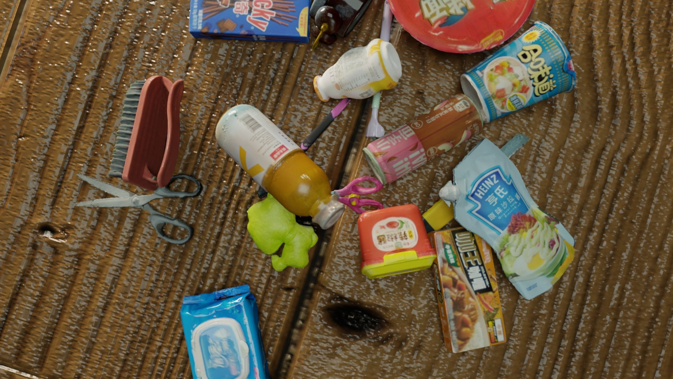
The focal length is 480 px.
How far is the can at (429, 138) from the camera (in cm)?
61.5
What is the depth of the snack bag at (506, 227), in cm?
60.6
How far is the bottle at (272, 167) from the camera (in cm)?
58.9
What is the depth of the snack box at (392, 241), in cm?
60.4
